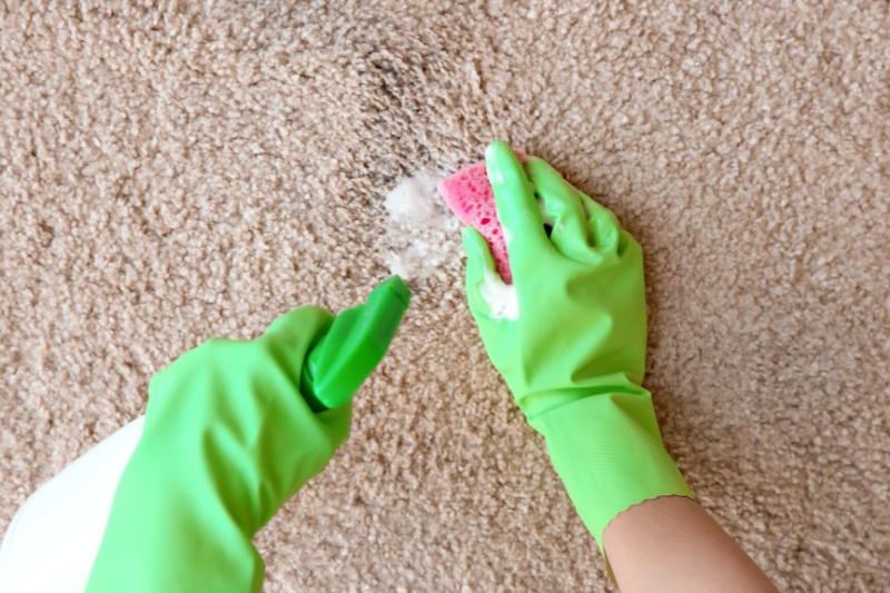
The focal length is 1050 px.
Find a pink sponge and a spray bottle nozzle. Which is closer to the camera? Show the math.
Pink sponge: pixel (478, 209), depth ≈ 69.2 cm
Spray bottle nozzle: pixel (353, 346), depth ≈ 53.6 cm
Depths: 53.6 < 69.2
Answer: spray bottle nozzle
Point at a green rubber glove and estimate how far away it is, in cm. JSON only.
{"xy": [573, 336], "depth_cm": 68.2}
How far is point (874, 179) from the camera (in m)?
0.699
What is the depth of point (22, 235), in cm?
71.4
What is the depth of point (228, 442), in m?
0.541
